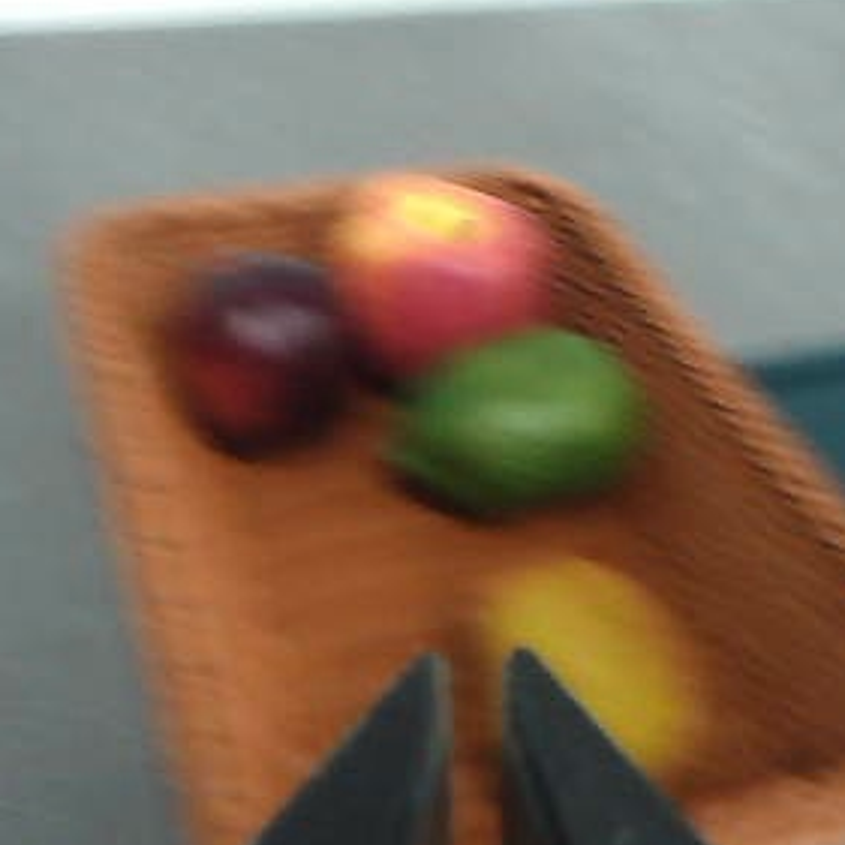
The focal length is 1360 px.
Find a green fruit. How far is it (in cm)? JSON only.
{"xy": [524, 422], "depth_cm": 41.8}
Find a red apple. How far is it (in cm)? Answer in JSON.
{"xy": [443, 266], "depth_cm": 44.6}
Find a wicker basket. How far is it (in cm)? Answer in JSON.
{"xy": [290, 575], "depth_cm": 41.7}
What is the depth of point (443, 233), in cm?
45.3
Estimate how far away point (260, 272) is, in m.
0.439
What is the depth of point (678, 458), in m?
0.434
